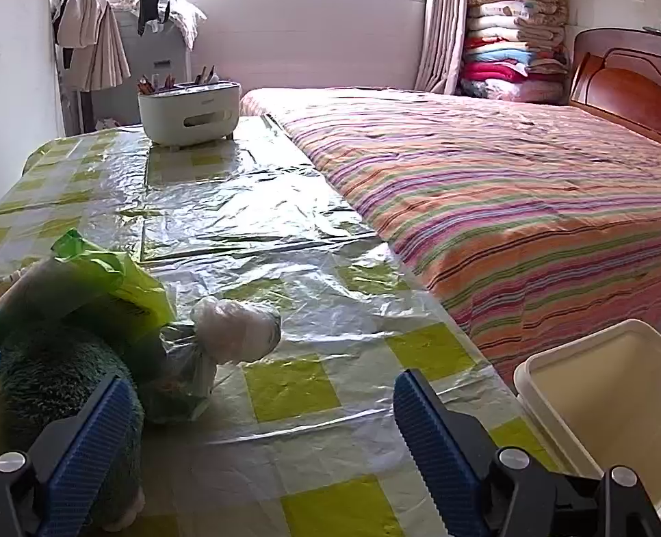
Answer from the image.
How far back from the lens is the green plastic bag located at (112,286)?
19.3 cm
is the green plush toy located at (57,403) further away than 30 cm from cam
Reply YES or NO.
NO
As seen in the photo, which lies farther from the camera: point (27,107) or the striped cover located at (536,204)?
Point (27,107)
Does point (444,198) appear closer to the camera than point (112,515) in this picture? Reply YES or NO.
NO
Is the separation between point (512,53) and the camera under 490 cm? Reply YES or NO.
YES
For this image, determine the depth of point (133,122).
200.0 cm
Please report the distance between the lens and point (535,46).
224.9 cm
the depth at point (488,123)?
119.7 cm
